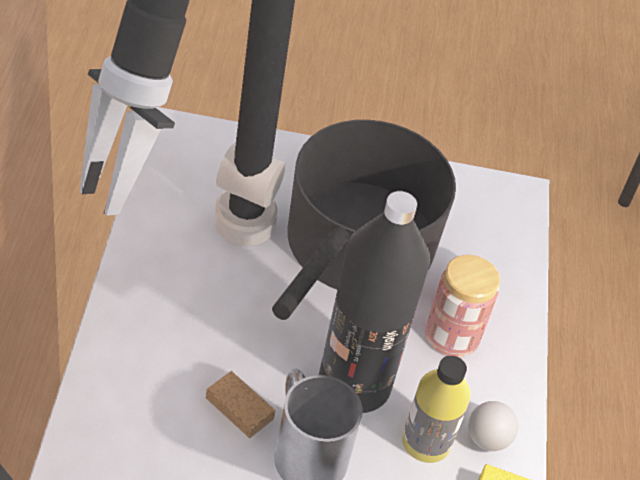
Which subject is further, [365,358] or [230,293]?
[230,293]

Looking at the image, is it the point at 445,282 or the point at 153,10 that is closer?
the point at 153,10

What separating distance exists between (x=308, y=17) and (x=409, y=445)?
6.064ft

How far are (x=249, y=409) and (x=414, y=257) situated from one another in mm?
280

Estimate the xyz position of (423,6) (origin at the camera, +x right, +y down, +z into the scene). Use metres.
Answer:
(0.259, -0.584, 3.197)

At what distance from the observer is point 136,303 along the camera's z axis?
1.53m

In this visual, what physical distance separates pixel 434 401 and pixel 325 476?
14.2cm

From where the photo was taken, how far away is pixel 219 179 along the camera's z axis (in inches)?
61.30

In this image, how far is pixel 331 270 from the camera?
61.71 inches

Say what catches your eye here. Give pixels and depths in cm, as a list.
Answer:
- ball [493,426]: 142.3 cm
- pot [358,193]: 169.9 cm

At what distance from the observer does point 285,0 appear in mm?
1347

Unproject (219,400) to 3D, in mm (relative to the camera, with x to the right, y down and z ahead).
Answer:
(-113, 180, 1436)

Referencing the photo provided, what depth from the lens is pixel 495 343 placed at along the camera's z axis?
1566mm

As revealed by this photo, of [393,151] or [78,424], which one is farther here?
[393,151]

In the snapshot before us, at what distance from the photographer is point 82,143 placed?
8.957 ft

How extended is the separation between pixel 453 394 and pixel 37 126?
0.73m

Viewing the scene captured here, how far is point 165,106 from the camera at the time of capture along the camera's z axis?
2838mm

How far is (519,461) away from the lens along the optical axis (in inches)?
57.38
